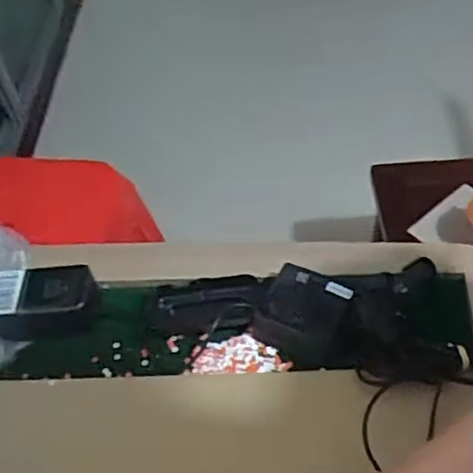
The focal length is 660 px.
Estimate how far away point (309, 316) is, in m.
0.614
